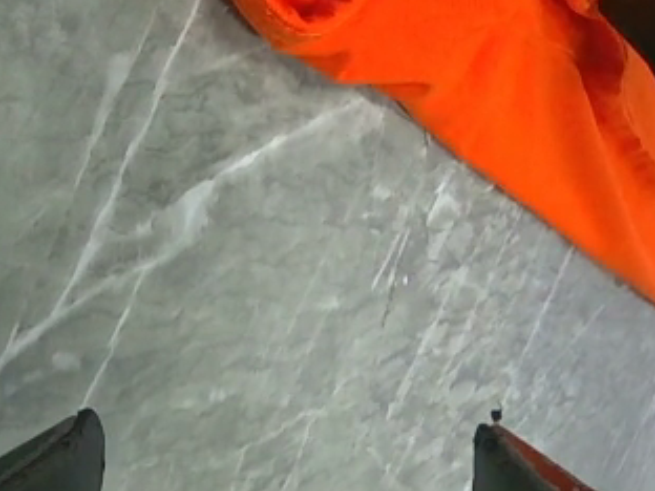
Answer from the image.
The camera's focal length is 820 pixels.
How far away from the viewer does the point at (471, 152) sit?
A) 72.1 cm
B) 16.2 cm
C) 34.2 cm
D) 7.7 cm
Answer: C) 34.2 cm
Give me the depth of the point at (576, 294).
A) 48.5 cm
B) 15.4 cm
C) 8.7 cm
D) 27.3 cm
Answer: A) 48.5 cm
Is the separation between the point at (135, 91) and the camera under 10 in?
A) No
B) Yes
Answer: B) Yes
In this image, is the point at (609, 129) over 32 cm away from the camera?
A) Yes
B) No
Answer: A) Yes
